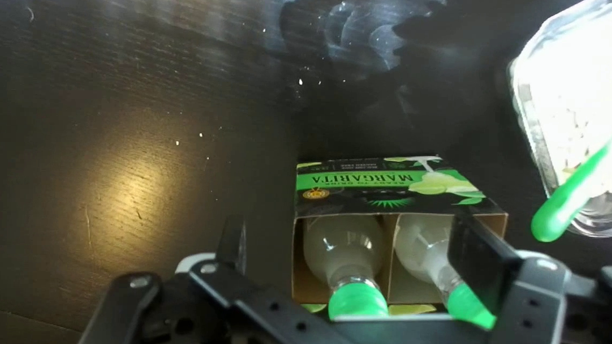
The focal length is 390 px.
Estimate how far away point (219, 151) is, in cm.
31.9
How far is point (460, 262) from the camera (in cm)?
15.1
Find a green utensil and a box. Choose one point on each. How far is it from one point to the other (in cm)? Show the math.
Green utensil: pixel (569, 197), depth ≈ 23.1 cm
Box: pixel (386, 199), depth ≈ 22.6 cm
Gap across the image ≈ 10.8 cm
Depth gap = 23.1 − 22.6 = 0.5 cm
Straight-line distance = √(gap across the image² + depth gap²) = √(10.8² + 0.5²) = 10.8 cm
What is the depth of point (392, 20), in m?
0.28
